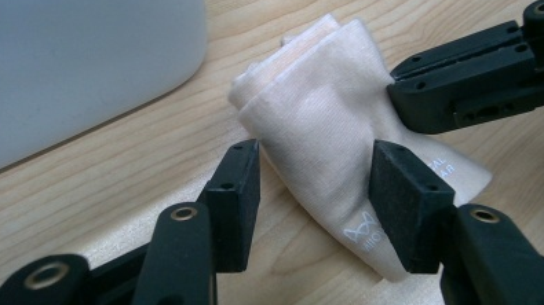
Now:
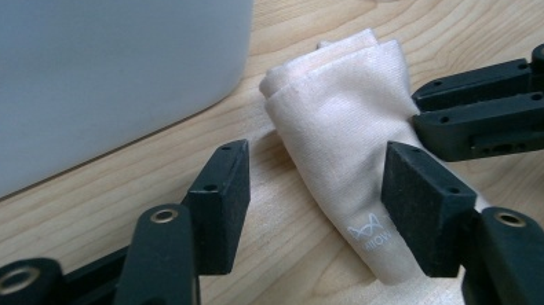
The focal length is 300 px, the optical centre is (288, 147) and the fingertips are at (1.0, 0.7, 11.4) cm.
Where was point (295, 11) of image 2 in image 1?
out of view
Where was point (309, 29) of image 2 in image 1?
[278, 9]
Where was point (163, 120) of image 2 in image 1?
[119, 107]
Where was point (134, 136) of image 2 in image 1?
[90, 124]
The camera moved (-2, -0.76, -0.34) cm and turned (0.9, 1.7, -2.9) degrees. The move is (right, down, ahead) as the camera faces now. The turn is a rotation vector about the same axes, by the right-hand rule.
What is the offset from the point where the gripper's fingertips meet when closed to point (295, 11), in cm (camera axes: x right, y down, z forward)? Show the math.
Same point in image 1: out of view, so can't triangulate
Depth by eye ~ 18.7 cm
Right of the camera = (x - centre x) * depth / focal length = (295 - 288) * 18.7 / 300 = 0.4 cm
Down from the camera = (y - centre y) * depth / focal length = (11 - 147) * 18.7 / 300 = -8.5 cm
From the fingertips = (right, down, depth) - fingertips = (0.4, -8.5, 18.7) - (1.0, 0.7, 11.4) = (-0.6, -9.2, 7.3) cm
Is that point where the fingertips would close? no
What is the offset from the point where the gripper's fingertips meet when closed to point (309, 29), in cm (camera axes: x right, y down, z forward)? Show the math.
Same point in image 1: (278, 9)
Lens distortion: small
With the camera's turn undone = (278, 9) rotated by (-0.9, -1.7, 2.9) degrees = (276, 14)
Disparity in x = 276 - 309 = -33 px
Pixels from centre = 276 - 288 = -12 px
Depth = (focal length * move right - pixels from centre * move ahead) / disparity = (300 * (-2) - (-12) * (-0.34)) / (-33) = (-600 - 4.08) / (-33) = -604.08 / (-33) = 18.3 cm
Right of the camera = (x - centre x) * depth / focal length = (309 - 288) * 18.3 / 300 = 1.3 cm
Down from the camera = (y - centre y) * depth / focal length = (29 - 147) * 18.3 / 300 = -7.2 cm
From the fingertips = (right, down, depth) - fingertips = (1.3, -7.2, 18.3) - (1.0, 0.7, 11.4) = (0.3, -7.9, 6.9) cm
Is that point where the fingertips would close? no
